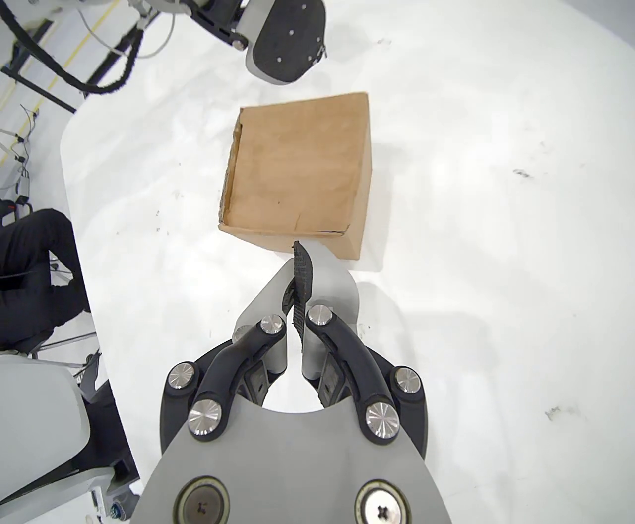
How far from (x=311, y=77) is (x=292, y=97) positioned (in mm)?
28

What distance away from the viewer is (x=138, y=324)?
0.271 metres

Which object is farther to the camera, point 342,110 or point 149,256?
point 149,256

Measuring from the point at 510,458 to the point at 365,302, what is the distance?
0.436 feet

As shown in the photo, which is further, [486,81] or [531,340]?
[486,81]

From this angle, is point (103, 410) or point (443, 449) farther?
point (103, 410)

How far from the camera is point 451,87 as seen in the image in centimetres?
18.5

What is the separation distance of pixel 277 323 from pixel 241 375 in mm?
20

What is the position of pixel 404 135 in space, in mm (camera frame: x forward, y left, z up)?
(193, -85, 100)

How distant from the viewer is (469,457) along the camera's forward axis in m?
0.141

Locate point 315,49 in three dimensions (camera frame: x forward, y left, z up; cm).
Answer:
(14.7, -0.9, 13.3)

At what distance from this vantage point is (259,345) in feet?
0.246

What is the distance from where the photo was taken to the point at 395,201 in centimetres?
18.7

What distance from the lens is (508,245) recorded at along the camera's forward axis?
0.153 meters

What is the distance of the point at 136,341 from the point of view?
0.267 meters

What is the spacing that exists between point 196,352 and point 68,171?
0.418 m

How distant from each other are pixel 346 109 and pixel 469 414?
20.2 centimetres

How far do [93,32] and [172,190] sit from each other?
2902 millimetres

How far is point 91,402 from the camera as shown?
64.8 cm

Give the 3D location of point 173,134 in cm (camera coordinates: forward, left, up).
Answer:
(30.3, 16.4, 15.6)

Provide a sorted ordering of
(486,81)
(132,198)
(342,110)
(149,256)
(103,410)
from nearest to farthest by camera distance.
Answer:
1. (342,110)
2. (486,81)
3. (149,256)
4. (132,198)
5. (103,410)

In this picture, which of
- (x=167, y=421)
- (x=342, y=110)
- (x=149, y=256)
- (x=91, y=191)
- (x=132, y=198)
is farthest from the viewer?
(x=91, y=191)

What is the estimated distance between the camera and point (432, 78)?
0.192 metres
